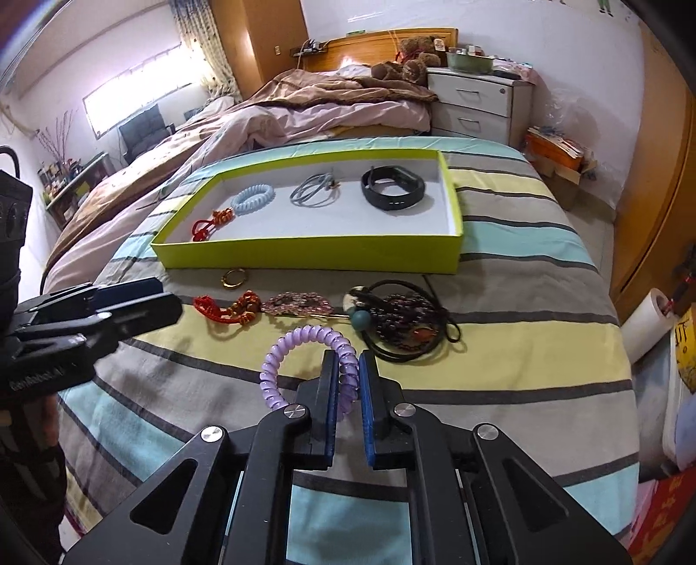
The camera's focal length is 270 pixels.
Input: Quick one: depth of the white nightstand located at (478, 104)?
Output: 79.7 centimeters
Input: farther from camera: the tray located at (305, 257) than pixel (501, 89)?
Output: no
Input: Based on this photo, what's the distance between the white nightstand located at (478, 104) and the tray located at (305, 257)?
Output: 112.0 centimeters
Input: Where along the depth axis is pixel (398, 427), counting from the camera?
Output: 7.0 centimeters
Input: Which is further off, pixel (195, 390) or pixel (482, 410)?
Output: pixel (195, 390)
Input: Give an estimate of the distance between pixel (398, 427) and pixel (482, 410).
Output: 7.5 centimeters
Input: Depth estimate for pixel (147, 430), please.
Output: 12.8 centimeters
